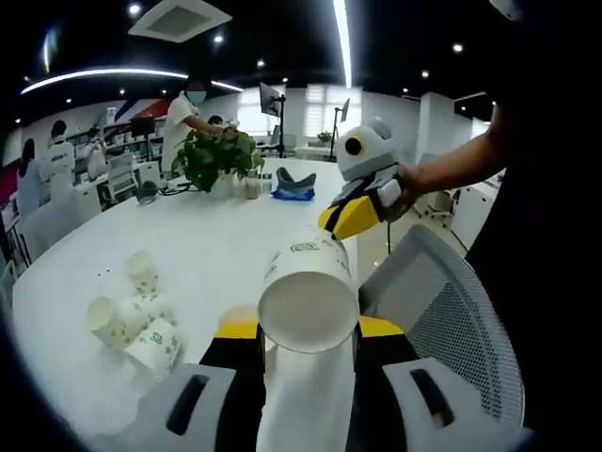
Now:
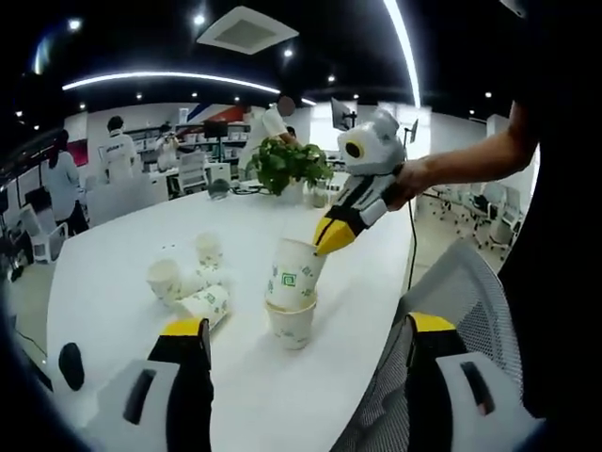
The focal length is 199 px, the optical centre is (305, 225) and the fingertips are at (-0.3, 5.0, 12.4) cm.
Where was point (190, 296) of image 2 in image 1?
[136, 339]
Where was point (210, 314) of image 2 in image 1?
[162, 358]
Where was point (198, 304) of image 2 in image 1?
[145, 349]
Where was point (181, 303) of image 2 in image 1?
[127, 352]
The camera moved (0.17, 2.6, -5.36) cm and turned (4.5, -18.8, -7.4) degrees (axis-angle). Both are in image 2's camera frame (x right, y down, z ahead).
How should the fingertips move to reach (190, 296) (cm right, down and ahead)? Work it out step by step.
Same point in image 1: (136, 339)
Lens distortion: too large to triangulate
Estimated depth ≈ 26.0 cm
Right of the camera ≈ -18.1 cm
Down from the camera ≈ 11.2 cm
Offset = (right, down, depth) − fingertips = (-18.1, 11.2, 26.0) − (-0.3, 5.0, 12.4) = (-17.8, 6.2, 13.6) cm
Would closing now pinch that exact spot? no
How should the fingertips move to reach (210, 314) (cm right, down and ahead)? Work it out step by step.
Same point in image 1: (162, 358)
Lens distortion: too large to triangulate
Estimated depth ≈ 25.4 cm
Right of the camera ≈ -14.4 cm
Down from the camera ≈ 13.6 cm
Offset = (right, down, depth) − fingertips = (-14.4, 13.6, 25.4) − (-0.3, 5.0, 12.4) = (-14.1, 8.6, 13.0) cm
Would closing now pinch that exact spot? no
